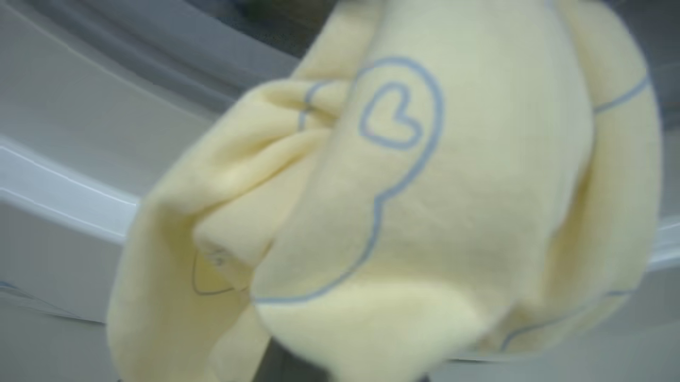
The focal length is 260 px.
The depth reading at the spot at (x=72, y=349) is 25cm.
